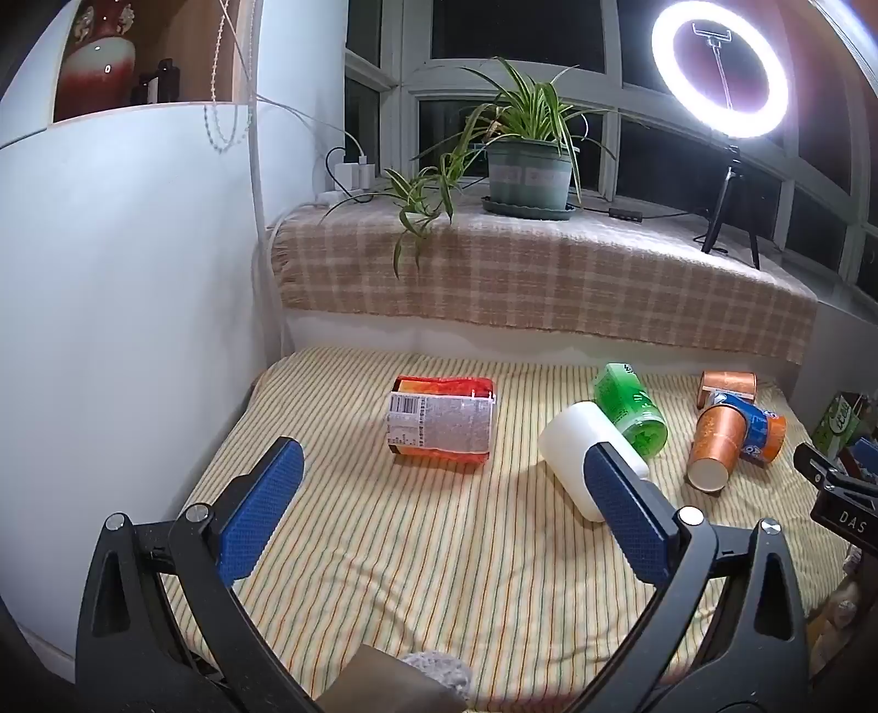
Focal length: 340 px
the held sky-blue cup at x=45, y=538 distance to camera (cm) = can't see any held sky-blue cup
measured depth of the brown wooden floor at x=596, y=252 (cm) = not in this picture
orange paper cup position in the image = x=716, y=445
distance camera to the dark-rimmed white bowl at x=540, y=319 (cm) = dark-rimmed white bowl not visible
